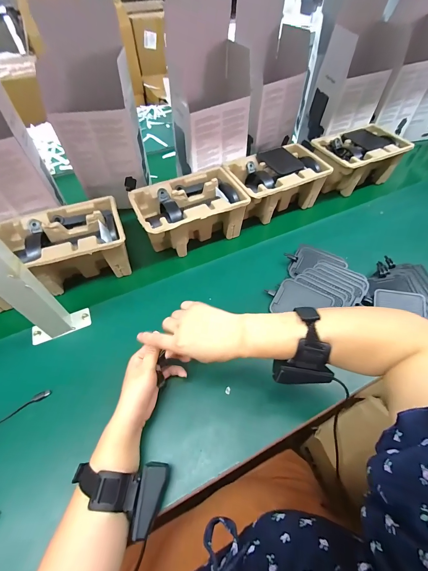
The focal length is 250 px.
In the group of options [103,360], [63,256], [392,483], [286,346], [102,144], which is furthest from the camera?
[102,144]

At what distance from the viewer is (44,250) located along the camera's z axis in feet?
1.46

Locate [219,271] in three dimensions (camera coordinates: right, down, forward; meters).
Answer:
(0.013, -0.034, 0.596)

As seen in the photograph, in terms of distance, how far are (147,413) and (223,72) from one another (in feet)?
2.32

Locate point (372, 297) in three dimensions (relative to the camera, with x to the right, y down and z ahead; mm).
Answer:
(300, 23, 481)

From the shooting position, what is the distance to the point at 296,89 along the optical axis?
2.016ft

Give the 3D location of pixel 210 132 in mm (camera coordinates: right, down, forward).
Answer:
(-8, -323, 540)

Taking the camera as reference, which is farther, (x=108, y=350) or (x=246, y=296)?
(x=246, y=296)

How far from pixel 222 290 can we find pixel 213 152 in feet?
1.03

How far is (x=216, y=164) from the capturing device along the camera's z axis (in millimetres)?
599

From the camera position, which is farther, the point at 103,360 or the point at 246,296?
the point at 246,296

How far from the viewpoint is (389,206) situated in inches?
26.67

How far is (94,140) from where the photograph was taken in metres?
0.54

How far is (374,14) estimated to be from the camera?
636 mm

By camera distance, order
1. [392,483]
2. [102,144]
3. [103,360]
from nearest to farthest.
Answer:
[392,483]
[103,360]
[102,144]

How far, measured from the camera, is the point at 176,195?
54.3 centimetres

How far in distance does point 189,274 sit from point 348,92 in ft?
1.97

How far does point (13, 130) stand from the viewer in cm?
43.1

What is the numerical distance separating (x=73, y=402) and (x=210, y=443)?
10.11 inches

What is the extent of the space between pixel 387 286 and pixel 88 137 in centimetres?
67.4

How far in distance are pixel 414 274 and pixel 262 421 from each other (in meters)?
0.41

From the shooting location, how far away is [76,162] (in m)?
0.56

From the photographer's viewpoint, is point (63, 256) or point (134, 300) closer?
point (63, 256)
